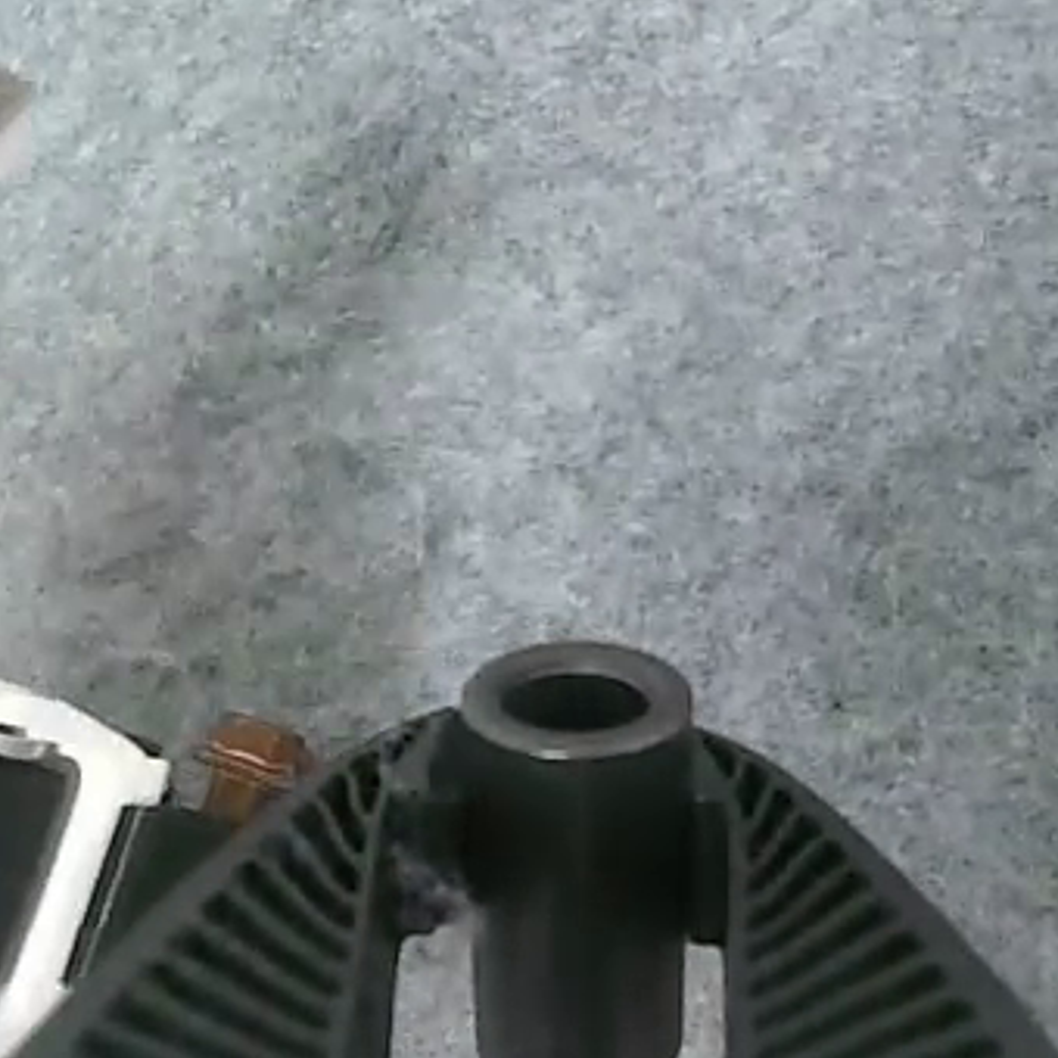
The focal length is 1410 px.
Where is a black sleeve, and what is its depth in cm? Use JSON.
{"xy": [574, 857], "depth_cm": 11.4}
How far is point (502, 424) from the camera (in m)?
0.265
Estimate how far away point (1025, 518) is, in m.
0.229
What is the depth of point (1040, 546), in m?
0.226
